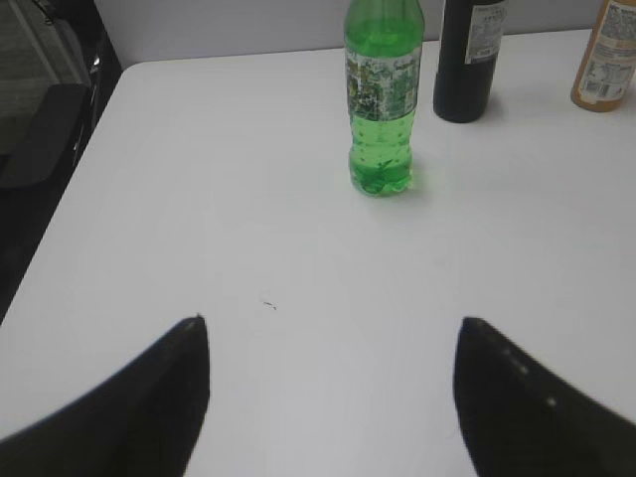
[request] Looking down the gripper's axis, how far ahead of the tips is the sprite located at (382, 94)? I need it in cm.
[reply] Something like 29.7 cm.
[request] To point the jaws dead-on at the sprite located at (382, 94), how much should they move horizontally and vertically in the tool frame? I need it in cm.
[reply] Shift 4.5 cm right and 3.4 cm up.
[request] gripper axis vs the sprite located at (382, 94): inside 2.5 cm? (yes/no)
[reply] no
